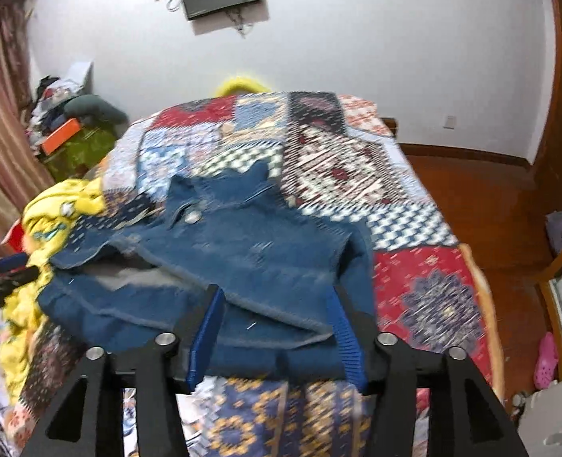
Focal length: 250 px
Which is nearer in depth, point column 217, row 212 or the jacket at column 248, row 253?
The jacket at column 248, row 253
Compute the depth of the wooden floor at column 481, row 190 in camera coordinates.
42.4 in
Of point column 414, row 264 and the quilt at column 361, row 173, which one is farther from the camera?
The quilt at column 361, row 173
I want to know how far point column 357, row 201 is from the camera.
15.7 in
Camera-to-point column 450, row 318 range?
8.4 in
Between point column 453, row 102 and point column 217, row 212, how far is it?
60.0 in
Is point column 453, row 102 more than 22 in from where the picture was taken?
Yes
